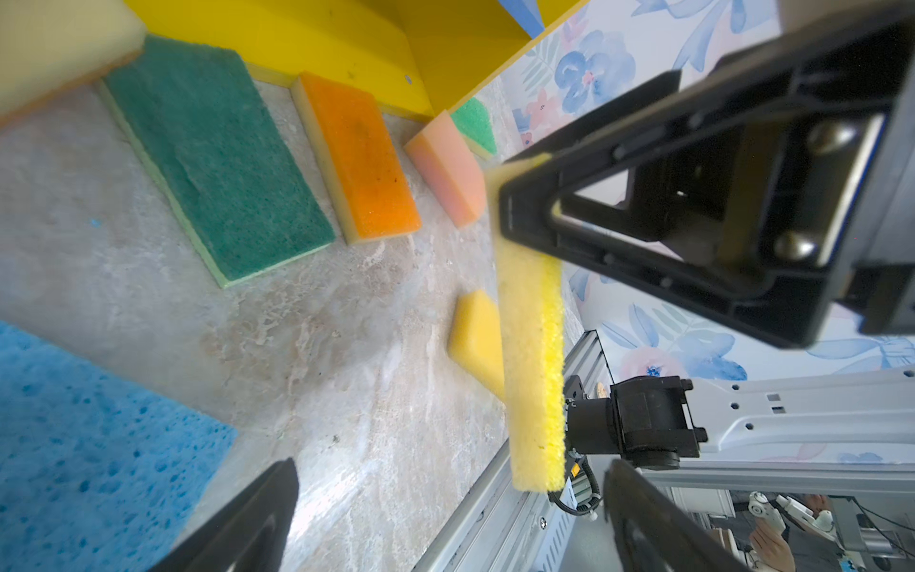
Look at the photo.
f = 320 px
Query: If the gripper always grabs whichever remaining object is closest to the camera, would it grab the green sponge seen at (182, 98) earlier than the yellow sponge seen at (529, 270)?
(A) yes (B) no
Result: B
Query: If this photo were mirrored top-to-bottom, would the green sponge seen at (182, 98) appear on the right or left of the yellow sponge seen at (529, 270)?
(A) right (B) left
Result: B
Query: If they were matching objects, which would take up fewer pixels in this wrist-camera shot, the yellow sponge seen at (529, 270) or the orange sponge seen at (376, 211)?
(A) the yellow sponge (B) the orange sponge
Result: B
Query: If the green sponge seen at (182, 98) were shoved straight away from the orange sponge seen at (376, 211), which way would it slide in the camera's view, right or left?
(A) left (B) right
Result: A
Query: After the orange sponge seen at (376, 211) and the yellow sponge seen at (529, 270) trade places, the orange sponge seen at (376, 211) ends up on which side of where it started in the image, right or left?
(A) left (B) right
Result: B
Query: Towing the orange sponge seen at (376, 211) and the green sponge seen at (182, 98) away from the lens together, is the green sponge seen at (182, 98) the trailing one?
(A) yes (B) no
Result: A
